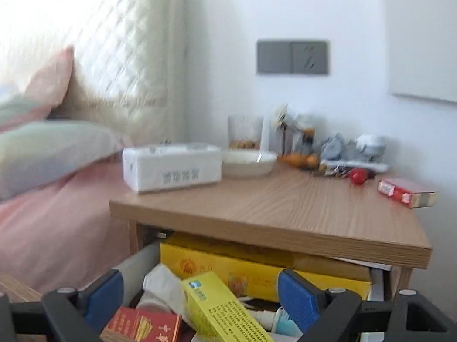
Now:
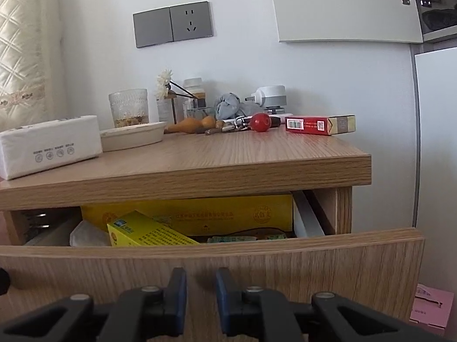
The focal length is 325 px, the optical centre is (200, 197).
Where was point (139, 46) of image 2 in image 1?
[259, 72]
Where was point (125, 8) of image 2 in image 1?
[249, 33]
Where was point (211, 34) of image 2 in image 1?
[327, 72]
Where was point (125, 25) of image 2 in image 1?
[248, 49]
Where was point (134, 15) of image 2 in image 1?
[258, 42]
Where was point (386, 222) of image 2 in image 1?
[449, 277]
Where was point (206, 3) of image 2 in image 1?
[327, 42]
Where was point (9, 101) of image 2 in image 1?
[132, 104]
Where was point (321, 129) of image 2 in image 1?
[405, 200]
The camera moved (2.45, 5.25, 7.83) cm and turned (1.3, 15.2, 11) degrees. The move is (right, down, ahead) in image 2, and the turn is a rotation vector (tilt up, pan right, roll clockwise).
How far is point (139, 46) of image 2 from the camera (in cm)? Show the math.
In image 1: (259, 72)
Lens distortion: too large to triangulate
Estimated depth ≈ 66.2 cm
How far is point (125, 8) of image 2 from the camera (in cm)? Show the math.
In image 1: (249, 33)
Lens distortion: too large to triangulate
Estimated depth ≈ 64.0 cm
